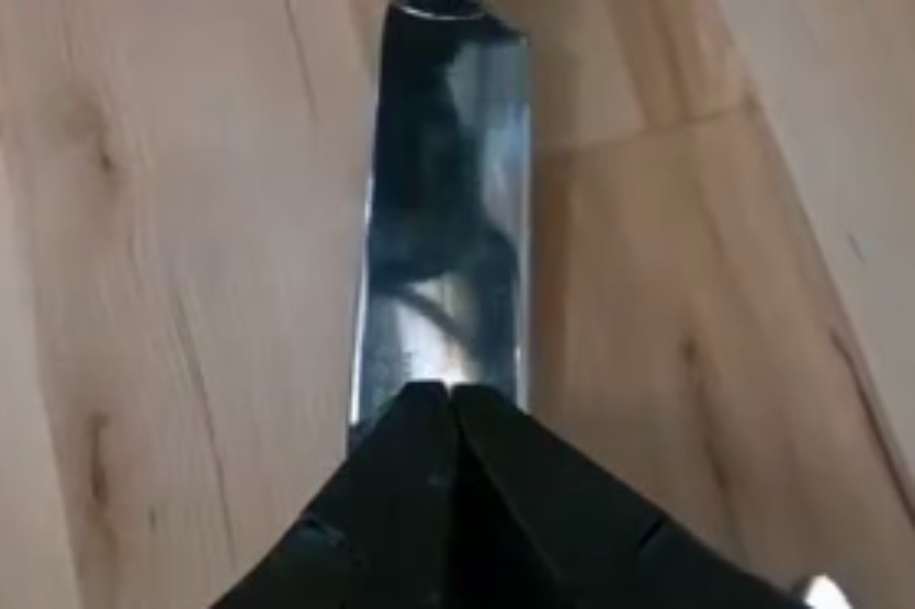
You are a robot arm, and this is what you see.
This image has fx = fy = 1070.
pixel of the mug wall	No mug wall in this image
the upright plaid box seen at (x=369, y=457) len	Can't see any upright plaid box
